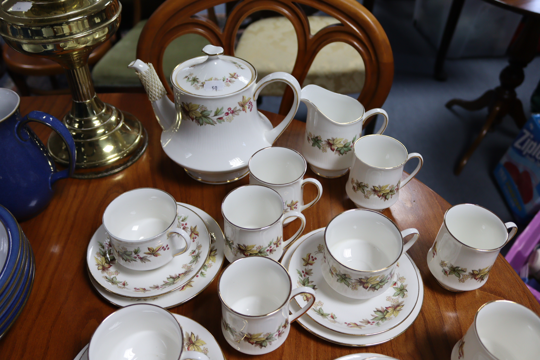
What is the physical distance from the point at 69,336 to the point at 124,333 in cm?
10

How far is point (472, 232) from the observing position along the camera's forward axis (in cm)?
58

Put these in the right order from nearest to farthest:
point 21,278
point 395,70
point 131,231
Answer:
point 21,278
point 131,231
point 395,70

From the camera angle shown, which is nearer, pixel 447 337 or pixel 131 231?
pixel 447 337

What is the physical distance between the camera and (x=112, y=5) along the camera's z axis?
0.62m

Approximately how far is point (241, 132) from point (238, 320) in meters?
0.33

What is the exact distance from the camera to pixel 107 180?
0.70 m

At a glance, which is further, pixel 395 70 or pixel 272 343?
pixel 395 70

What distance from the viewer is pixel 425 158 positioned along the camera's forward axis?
174 cm

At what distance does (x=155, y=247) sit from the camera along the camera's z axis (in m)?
0.51

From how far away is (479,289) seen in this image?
1.77 feet

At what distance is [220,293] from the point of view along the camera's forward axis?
17.2 inches

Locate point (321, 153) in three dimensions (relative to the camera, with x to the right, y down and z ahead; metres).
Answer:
(0.09, -0.05, 0.69)

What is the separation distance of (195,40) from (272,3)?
33.4 inches

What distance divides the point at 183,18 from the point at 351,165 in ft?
1.61

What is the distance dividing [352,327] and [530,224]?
29.6 inches

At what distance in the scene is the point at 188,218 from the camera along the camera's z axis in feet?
1.98

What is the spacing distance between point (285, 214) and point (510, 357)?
1.05ft

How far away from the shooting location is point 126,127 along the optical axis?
75 cm

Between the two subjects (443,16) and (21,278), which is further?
(443,16)

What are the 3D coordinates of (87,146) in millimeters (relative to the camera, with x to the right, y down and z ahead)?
(-339, -62, 702)

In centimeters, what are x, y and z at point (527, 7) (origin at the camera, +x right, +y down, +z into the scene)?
(80, -54, 118)

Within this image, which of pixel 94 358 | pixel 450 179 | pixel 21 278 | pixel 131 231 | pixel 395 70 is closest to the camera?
pixel 94 358
